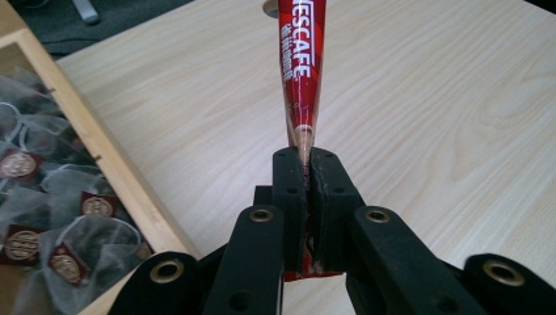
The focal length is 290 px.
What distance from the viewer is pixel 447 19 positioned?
0.346 meters

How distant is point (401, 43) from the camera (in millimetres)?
321

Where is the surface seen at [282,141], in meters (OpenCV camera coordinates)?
(0.004, -0.015, 0.254)

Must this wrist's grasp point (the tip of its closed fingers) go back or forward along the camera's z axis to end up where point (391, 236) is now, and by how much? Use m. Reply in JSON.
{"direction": "back", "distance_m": 0.049}

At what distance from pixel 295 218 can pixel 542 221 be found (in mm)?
244

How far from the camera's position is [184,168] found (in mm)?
240

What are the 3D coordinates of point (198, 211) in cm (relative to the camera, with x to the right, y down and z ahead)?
(-6.1, 4.2, 22.0)

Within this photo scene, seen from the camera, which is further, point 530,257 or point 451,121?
point 451,121

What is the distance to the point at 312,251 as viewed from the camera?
0.088 metres

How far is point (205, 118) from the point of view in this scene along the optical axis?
26.7 cm

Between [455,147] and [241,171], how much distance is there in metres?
0.189

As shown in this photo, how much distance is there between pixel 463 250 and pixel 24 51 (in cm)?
35.0

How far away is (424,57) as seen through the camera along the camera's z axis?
12.20 inches

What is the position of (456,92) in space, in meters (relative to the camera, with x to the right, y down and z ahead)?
(0.179, -0.065, 0.283)

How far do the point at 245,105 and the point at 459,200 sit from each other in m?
0.201

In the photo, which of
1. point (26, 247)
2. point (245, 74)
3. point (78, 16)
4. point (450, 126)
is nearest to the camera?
point (26, 247)

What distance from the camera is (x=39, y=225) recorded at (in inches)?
6.28

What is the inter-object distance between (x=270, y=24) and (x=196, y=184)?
0.719 ft

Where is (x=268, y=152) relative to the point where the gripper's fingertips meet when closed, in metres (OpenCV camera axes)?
(-0.018, -0.012, 0.134)

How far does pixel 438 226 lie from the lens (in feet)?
0.702

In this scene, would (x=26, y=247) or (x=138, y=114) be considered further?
(x=138, y=114)

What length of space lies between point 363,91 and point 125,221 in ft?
0.773

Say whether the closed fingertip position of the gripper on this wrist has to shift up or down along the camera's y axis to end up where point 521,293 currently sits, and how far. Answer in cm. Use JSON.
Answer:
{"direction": "down", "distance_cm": 1.8}

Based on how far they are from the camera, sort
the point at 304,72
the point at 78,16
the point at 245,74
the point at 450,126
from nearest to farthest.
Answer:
1. the point at 304,72
2. the point at 450,126
3. the point at 245,74
4. the point at 78,16

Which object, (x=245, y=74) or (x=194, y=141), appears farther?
(x=245, y=74)

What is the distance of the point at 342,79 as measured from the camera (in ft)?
0.959

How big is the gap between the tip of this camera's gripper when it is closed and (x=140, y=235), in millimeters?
98
